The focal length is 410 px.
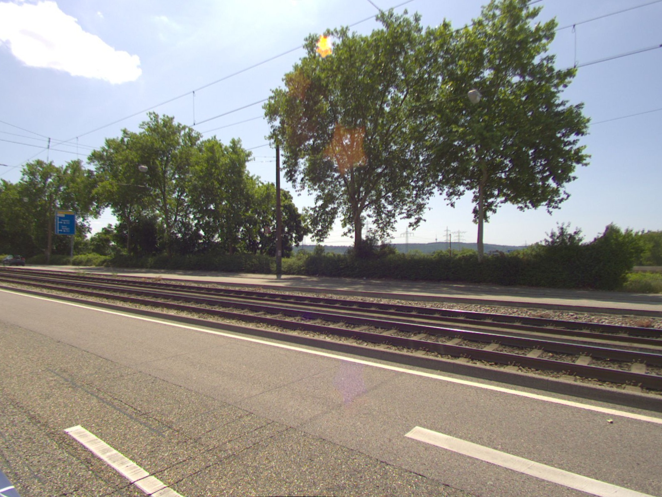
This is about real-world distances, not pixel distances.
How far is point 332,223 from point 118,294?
18.8 m

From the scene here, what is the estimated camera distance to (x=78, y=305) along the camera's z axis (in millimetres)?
11727

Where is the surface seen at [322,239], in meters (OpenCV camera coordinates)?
(-0.75, -0.73, 33.66)

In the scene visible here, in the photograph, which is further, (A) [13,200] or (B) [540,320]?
(A) [13,200]

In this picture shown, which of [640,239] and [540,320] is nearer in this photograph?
[540,320]

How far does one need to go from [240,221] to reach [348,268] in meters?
12.7

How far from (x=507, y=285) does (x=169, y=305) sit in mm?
19087

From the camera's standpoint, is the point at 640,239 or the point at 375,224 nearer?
the point at 640,239

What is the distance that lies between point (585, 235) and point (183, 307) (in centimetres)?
2197

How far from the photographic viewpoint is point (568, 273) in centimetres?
2243

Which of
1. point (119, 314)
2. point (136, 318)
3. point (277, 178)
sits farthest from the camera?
point (277, 178)

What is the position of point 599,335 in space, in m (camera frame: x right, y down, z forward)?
(4.97, 1.57, 8.09)

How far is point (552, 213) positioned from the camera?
2581 cm

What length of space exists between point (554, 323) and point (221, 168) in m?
31.8

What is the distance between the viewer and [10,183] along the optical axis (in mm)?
61164

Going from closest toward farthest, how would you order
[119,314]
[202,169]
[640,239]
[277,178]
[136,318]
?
[136,318] < [119,314] < [640,239] < [277,178] < [202,169]

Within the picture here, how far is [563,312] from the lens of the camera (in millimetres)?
10819

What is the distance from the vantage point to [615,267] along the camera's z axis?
21.5 m

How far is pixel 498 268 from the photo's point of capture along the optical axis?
80.2ft

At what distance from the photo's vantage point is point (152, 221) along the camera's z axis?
49.2 m

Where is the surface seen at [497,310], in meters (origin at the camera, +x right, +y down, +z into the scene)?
(4.53, 1.63, 11.71)

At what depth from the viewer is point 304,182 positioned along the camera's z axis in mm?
33677

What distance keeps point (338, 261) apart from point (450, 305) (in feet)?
61.4
